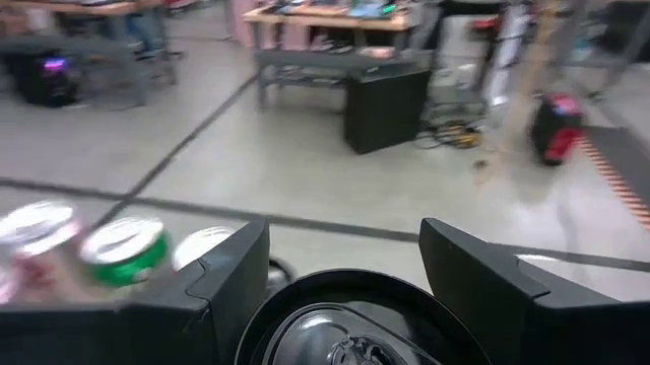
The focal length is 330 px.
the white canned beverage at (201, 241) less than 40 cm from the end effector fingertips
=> Yes.
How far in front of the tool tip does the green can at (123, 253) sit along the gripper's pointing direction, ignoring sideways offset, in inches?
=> 5.8
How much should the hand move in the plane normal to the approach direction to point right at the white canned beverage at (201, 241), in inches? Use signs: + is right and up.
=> [-4.8, -4.0]
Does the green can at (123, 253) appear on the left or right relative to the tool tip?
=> left
